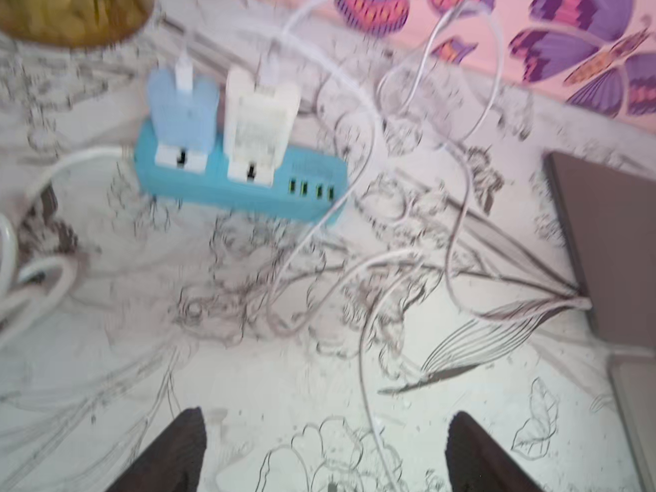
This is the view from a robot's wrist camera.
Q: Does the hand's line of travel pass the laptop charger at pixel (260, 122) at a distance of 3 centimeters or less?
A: No
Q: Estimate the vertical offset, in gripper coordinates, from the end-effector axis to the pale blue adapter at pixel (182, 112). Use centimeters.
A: Up by 5.9 centimeters
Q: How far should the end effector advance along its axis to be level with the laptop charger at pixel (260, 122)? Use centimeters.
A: Around 17.0 centimeters
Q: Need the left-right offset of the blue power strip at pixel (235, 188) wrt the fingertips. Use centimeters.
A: Left by 6.7 centimeters
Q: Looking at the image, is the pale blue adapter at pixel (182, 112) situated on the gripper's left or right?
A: Left
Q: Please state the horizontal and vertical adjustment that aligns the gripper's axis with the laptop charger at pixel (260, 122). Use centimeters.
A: Left by 4.4 centimeters and up by 5.3 centimeters
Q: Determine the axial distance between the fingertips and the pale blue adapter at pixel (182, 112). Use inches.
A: Around 6.5 inches
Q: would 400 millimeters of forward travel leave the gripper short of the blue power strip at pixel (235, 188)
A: No
